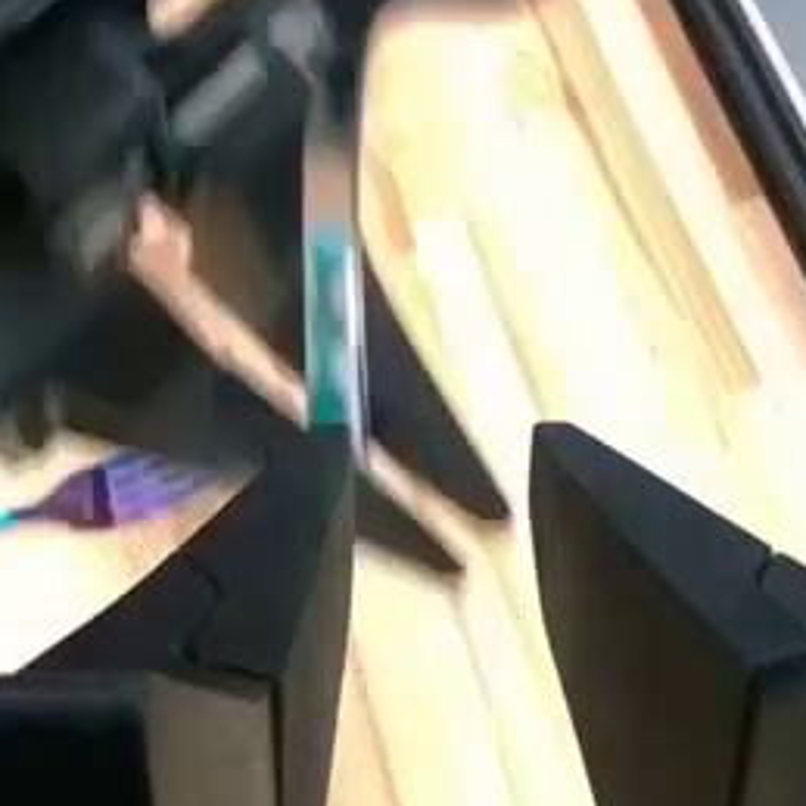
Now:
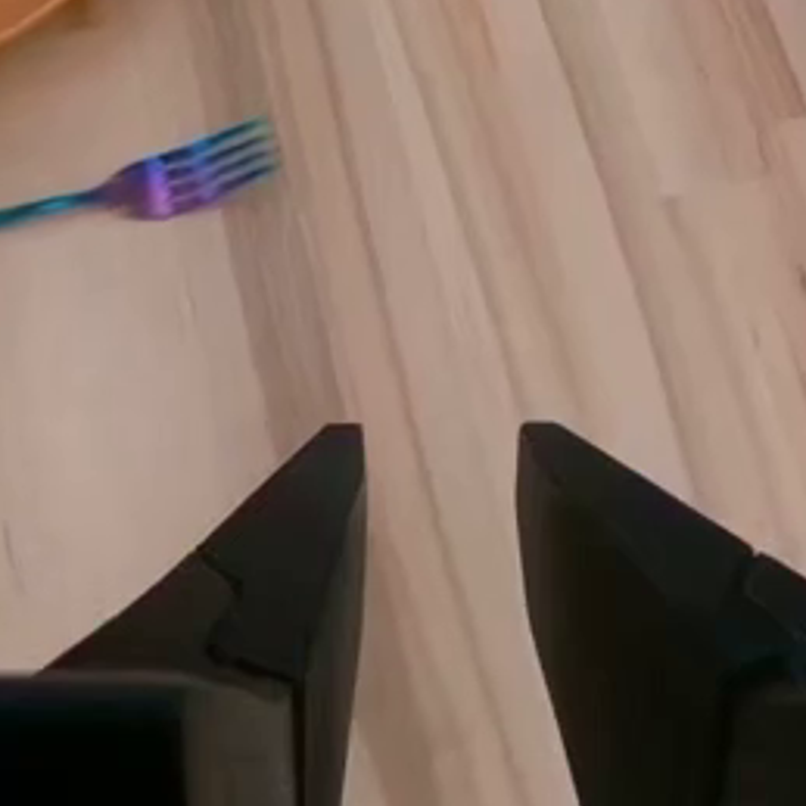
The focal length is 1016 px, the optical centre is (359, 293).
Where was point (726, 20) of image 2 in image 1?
[670, 292]
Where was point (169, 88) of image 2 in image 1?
hidden
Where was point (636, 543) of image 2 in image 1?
on the gripper
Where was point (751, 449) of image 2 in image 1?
hidden
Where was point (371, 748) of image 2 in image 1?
out of view
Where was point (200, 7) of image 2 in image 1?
hidden
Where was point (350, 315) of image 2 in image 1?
hidden
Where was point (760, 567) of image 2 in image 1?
on the gripper
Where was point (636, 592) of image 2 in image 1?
on the gripper
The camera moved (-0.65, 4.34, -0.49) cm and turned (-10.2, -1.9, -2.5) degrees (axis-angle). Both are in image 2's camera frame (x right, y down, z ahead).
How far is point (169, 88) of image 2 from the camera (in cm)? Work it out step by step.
In image 1: hidden, so can't triangulate
Depth by eye ~ 38.6 cm
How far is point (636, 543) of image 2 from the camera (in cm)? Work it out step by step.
In image 1: it moves with the camera, so can't triangulate
Depth by eye ~ 7.7 cm
